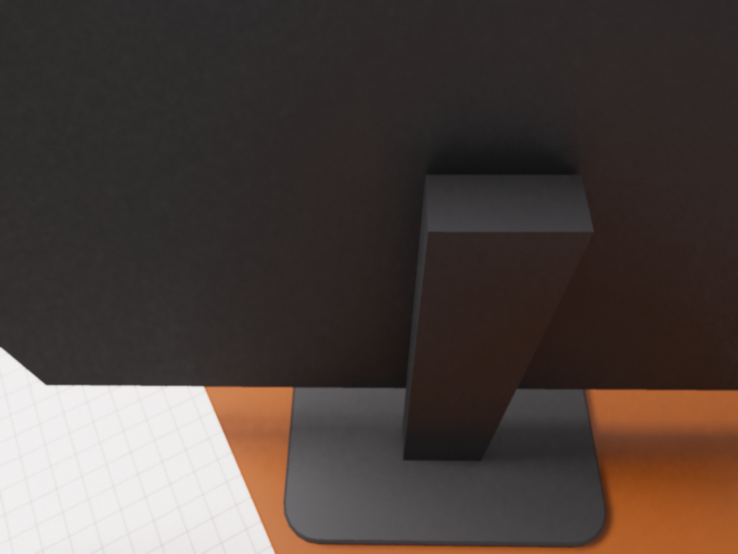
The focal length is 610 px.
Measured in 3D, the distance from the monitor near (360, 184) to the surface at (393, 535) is 10.8 inches.
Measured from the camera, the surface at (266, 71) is 7.2 inches away.
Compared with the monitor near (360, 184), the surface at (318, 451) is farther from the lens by 8.4 inches.
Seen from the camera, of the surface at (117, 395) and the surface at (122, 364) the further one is the surface at (117, 395).
